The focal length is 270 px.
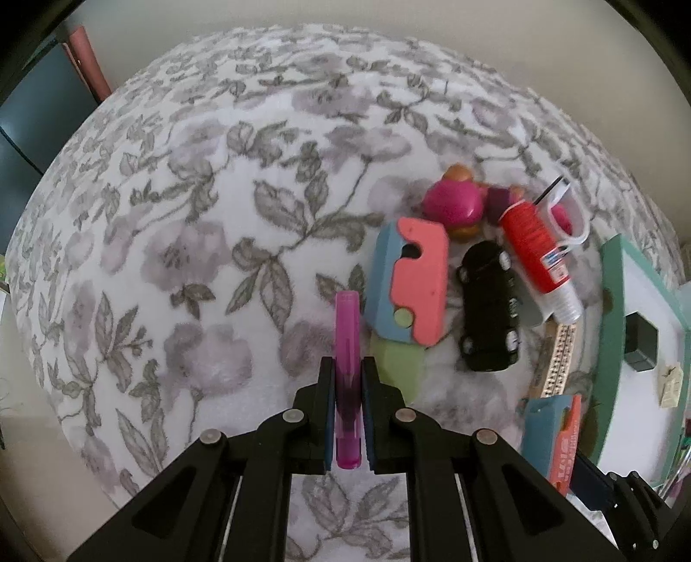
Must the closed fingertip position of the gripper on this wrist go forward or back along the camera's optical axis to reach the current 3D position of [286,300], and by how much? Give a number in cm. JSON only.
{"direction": "forward", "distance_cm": 2.0}

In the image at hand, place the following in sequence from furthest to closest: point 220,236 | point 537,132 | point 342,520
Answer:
point 537,132, point 220,236, point 342,520

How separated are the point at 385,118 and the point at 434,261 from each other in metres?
0.151

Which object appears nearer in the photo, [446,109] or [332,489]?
[332,489]

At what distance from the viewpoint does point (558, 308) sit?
0.112 meters

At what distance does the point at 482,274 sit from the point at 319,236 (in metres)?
0.100

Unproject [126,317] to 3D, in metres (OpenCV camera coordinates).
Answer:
(-0.159, 0.015, 0.145)

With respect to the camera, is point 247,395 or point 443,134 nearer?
point 247,395

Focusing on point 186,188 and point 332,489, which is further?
point 186,188

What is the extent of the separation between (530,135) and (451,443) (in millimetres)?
305

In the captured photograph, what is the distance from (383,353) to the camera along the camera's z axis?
0.428 ft

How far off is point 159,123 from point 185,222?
18.9cm

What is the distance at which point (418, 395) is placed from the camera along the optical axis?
0.449 ft

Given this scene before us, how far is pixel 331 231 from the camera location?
163 mm

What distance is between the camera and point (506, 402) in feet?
0.441

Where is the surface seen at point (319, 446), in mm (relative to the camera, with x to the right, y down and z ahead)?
(-8, 45, 71)

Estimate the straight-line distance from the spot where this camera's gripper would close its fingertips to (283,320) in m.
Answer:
0.044

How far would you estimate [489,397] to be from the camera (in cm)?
13.6

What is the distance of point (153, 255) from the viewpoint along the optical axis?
15.8 cm

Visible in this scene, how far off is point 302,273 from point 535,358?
0.164 m

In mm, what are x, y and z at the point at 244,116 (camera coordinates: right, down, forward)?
(-94, -170, 195)

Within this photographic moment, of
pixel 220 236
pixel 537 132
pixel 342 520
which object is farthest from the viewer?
pixel 537 132

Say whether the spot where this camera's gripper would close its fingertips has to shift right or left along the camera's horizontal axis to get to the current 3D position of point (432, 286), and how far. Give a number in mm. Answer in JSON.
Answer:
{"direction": "right", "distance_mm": 46}

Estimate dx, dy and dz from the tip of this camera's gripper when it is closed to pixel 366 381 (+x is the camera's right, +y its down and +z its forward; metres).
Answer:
(0.009, -0.001, -0.028)

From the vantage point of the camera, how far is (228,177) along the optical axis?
6.92 inches

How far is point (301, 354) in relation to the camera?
0.142 m

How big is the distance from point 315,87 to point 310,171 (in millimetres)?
132
